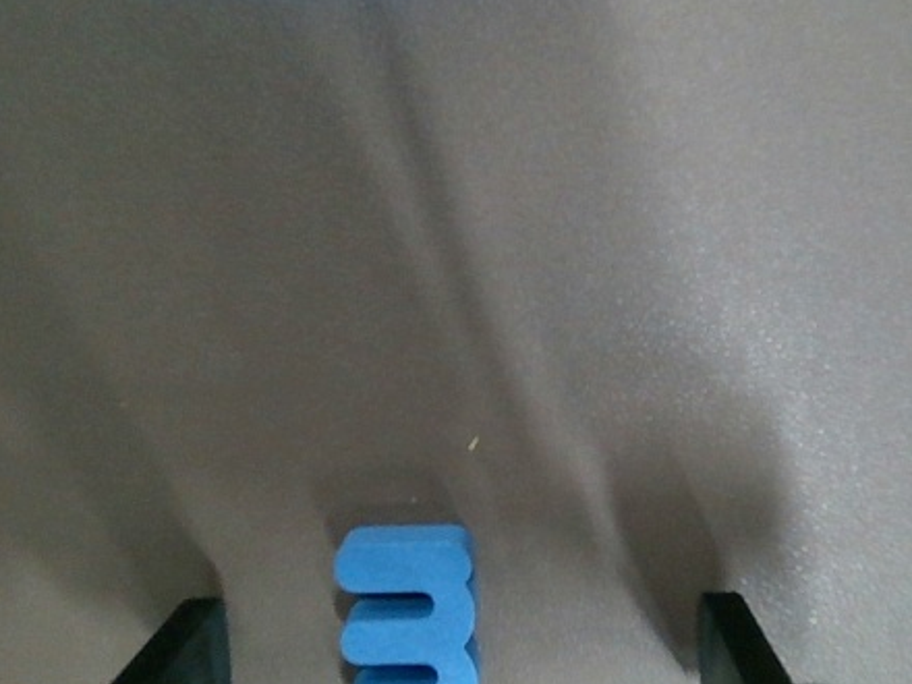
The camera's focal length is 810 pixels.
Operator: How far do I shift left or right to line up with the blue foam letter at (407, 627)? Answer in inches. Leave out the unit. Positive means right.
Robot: -0.4
